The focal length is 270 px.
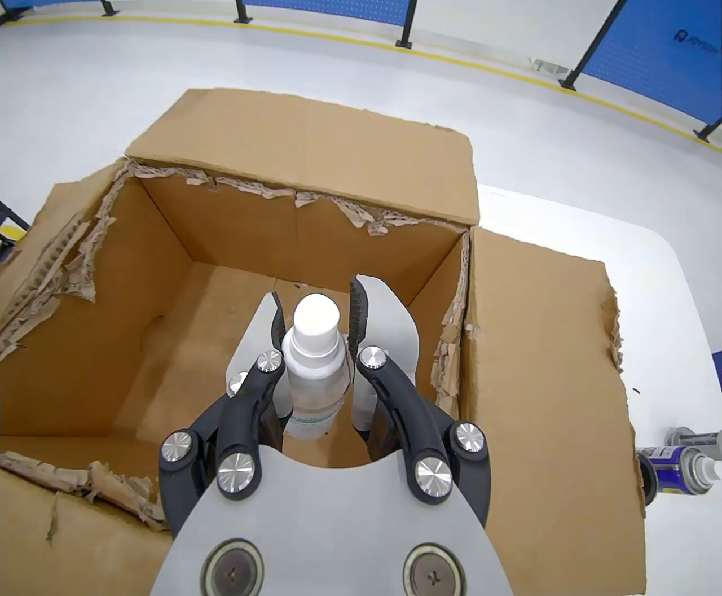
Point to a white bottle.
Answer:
(315,361)

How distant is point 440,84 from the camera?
6.392 ft

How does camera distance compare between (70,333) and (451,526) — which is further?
(70,333)

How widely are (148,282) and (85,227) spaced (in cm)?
8.5

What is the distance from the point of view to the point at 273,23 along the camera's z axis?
214.7cm

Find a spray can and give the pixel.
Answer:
[677, 471]

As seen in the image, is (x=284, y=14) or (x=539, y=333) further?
(x=284, y=14)

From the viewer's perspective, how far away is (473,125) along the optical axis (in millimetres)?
1757

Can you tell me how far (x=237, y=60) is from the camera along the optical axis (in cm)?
184.4

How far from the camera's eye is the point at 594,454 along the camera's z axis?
0.157 m

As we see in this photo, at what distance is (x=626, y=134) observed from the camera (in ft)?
6.456

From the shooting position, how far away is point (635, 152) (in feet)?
6.121

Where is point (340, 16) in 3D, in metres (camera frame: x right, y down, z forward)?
(-0.103, -2.313, 2.119)

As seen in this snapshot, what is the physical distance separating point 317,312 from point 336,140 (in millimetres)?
217

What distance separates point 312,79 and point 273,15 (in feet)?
3.505

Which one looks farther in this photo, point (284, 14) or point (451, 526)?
point (284, 14)

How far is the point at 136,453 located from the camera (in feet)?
0.720

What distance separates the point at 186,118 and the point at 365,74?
86.97 inches

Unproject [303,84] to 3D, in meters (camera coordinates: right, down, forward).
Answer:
(-0.337, -1.408, 1.775)
